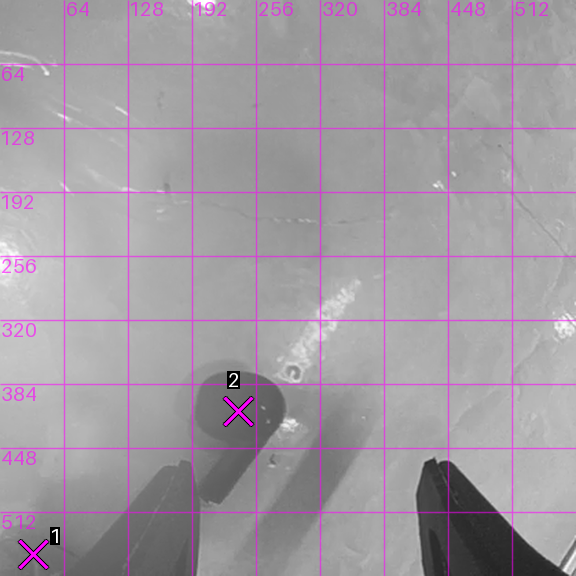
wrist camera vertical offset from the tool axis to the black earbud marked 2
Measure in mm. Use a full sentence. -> Aligning the fingers with the black earbud marked 2, as seen in the wrist camera, takes a vertical move of 11 millimetres up.
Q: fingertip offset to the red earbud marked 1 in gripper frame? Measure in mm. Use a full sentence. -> For the jaws to reach the red earbud marked 1, they need to travel 57 millimetres to the left, 4 millimetres down and 22 millimetres back.
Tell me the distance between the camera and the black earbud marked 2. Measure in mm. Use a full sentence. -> The range from the camera to the black earbud marked 2 is 101 millimetres.
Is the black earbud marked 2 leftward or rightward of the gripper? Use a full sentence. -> Measured against the claw, the black earbud marked 2 lies left.
